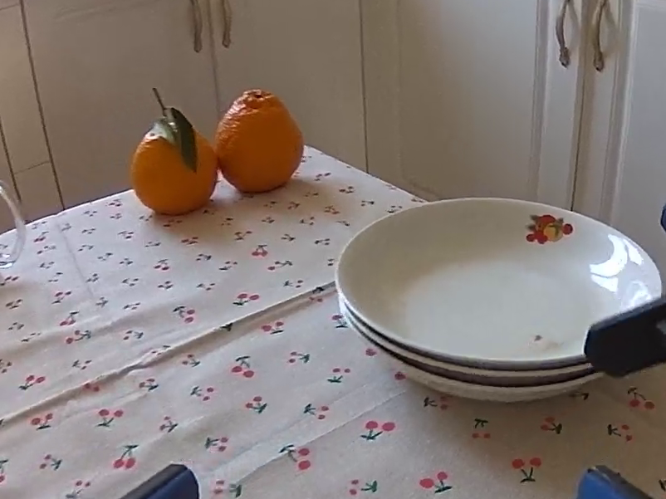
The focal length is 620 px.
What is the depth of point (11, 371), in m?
0.34
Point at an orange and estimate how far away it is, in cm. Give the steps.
Pixel: (259, 141)
Endpoints: (219, 161), (295, 123)
Span in pixels = sqrt((295 - 219)^2 + (161 - 123)^2) = 85 px
Real span: about 7.6 cm
Distance = focal length * real span / span in pixels = 620 * 7.6 / 85 = 55.4 cm
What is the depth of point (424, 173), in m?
1.40
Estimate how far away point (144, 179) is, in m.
0.49
